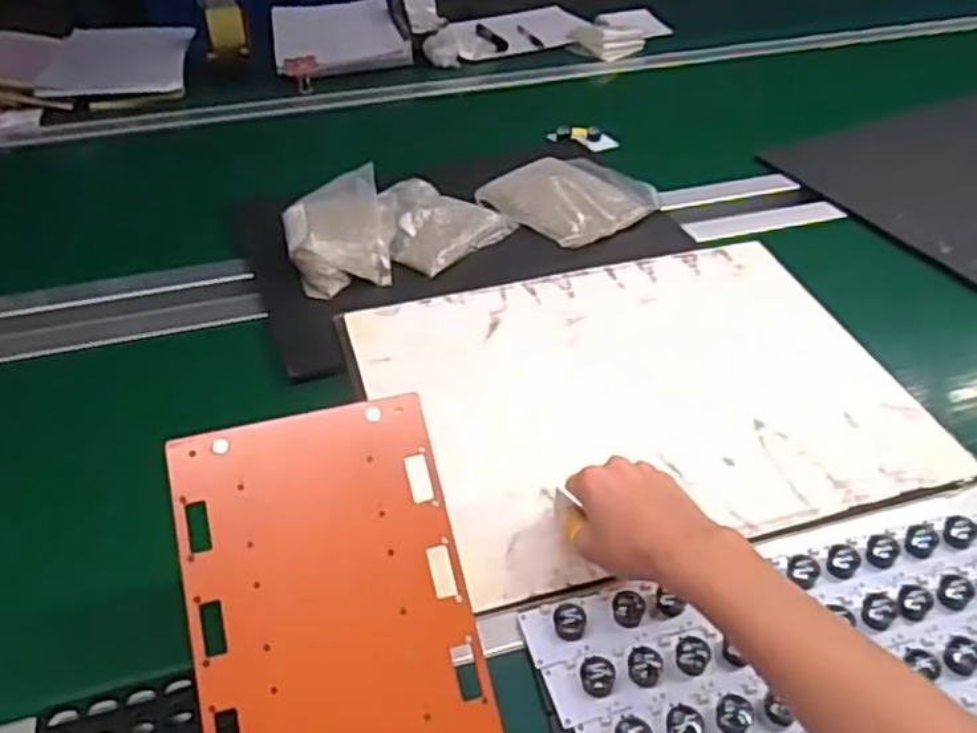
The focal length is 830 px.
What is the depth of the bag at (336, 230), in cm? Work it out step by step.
Edge pixels: (360, 166), (386, 286)
Physical size ≈ 13.8 cm
Size in pixels = √((386 - 360)² + (286 - 166)²) = 123 px
Distance = focal length × physical size / size in pixels = 830 × 13.8 / 123 = 93.1 cm
